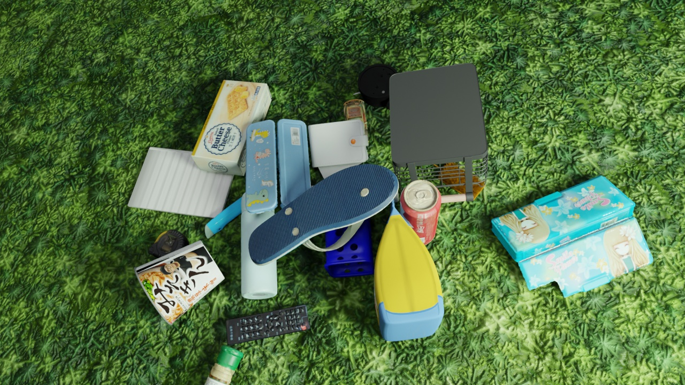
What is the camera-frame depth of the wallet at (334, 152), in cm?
99.5
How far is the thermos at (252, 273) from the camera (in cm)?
93.0
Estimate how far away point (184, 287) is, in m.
0.841
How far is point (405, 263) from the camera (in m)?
0.775
